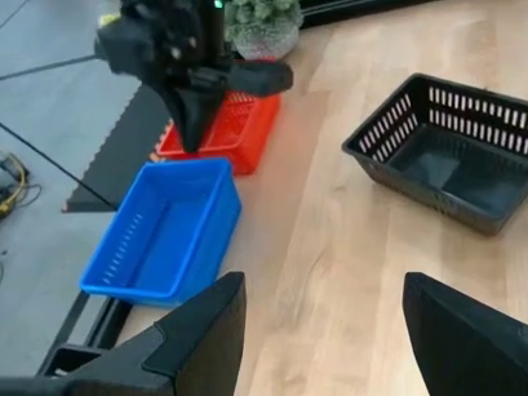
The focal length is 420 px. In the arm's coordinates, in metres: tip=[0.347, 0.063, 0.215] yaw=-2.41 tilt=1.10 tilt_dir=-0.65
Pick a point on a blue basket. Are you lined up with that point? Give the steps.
Blue basket: at (162, 249)
Going straight down, the gripper lands: below the picture
Offset right in the picture ≈ -0.236 m
Offset up in the picture ≈ 0.222 m
Picture right, in the arm's axes = (cos(yaw), sin(yaw)) = (cos(-2.41), sin(-2.41)) = (-0.744, -0.668)
Picture up, in the arm's axes = (-sin(yaw), cos(yaw)) = (0.668, -0.744)
Move = offset right * picture right + offset up * picture up = -0.236 * (-0.744, -0.668) + 0.222 * (0.668, -0.744) = (0.324, -0.008) m
Goal = tip + move = (0.347, 0.063) + (0.324, -0.008) = (0.671, 0.055) m
Distance to move = sqrt(0.324^2 + (-0.008)^2) = 0.324 m
Lined up (within 0.02 m)? 0.324 >= 0.02, so no
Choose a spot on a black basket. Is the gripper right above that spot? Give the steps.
Black basket: at (457, 143)
Going straight down, the gripper lands: below the picture
Offset right in the picture ≈ 0.086 m
Offset up in the picture ≈ 0.267 m
Picture right, in the arm's axes = (cos(yaw), sin(yaw)) = (cos(-2.41), sin(-2.41)) = (-0.744, -0.668)
Picture up, in the arm's axes = (-sin(yaw), cos(yaw)) = (0.668, -0.744)
Move = offset right * picture right + offset up * picture up = 0.086 * (-0.744, -0.668) + 0.267 * (0.668, -0.744) = (0.114, -0.256) m
Goal = tip + move = (0.347, 0.063) + (0.114, -0.256) = (0.461, -0.193) m
Distance to move = sqrt(0.114^2 + (-0.256)^2) = 0.280 m
Lined up (within 0.02 m)? 0.280 >= 0.02, so no
